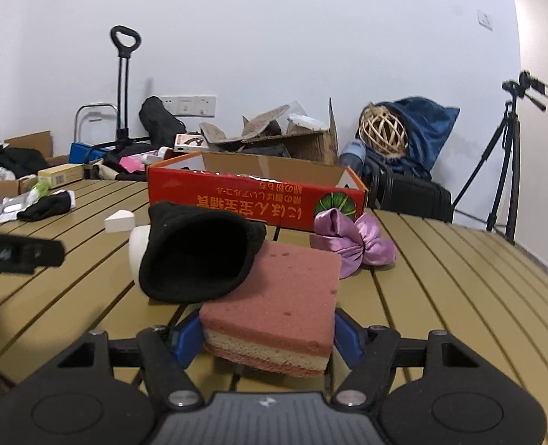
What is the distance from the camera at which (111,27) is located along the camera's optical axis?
3.280 feet

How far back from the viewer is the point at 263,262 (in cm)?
16.9

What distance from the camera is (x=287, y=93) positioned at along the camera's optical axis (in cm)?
108.1

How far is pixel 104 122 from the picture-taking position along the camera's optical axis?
1.18m

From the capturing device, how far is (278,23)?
0.98 meters

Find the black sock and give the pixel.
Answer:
(195,254)

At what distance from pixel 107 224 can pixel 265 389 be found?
31.0 cm

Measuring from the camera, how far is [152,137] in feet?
3.46

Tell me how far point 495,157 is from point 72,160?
2015 millimetres

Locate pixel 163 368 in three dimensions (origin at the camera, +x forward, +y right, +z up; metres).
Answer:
(0.064, -0.029, -0.038)

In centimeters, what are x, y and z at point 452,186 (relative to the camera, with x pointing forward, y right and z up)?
(111.9, 81.9, 18.2)

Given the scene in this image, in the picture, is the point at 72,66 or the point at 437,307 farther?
the point at 72,66

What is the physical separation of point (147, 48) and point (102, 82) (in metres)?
0.29

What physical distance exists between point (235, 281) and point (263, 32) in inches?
46.99

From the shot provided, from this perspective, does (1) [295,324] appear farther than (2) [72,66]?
No

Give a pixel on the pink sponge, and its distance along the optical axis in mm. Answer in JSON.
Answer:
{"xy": [280, 308], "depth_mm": 133}

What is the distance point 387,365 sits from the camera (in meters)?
0.07

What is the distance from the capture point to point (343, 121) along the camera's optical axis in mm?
1093

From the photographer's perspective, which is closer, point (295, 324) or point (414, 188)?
point (295, 324)
